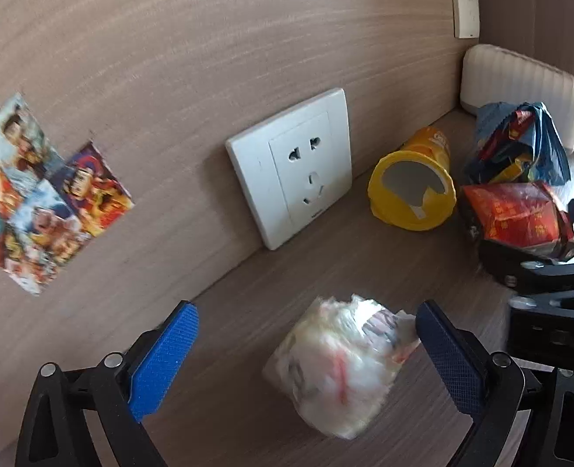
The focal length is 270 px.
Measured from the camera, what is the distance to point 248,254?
18.4cm

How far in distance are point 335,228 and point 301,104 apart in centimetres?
8.8

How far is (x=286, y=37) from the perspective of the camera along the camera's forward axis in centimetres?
11.6

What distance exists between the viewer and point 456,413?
89 mm

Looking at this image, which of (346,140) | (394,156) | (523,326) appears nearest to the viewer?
(523,326)

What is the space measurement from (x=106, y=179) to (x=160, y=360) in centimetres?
8.2

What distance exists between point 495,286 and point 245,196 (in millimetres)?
164

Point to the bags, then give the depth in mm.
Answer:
(518, 144), 117 mm

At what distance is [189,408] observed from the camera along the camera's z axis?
0.121 meters

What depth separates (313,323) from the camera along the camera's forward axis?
10.4 cm

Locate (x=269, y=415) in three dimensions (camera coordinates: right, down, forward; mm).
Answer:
(-10, 91, 113)

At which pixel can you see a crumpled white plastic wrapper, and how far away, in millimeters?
(343, 368), 88 millimeters

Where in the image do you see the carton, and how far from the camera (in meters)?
(518, 219), 0.113 meters

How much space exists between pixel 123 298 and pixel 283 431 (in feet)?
0.378

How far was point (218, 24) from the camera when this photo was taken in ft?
0.306

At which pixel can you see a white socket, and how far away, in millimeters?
(291,166), 154 millimeters

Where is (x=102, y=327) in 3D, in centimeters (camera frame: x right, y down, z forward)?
(-11.8, 5.9, 13.3)

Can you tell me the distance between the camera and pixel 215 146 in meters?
0.130

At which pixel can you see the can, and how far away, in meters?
[413,184], 0.148 meters

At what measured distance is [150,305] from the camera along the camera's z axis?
0.495ft

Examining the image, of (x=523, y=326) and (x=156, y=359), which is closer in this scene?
(x=523, y=326)
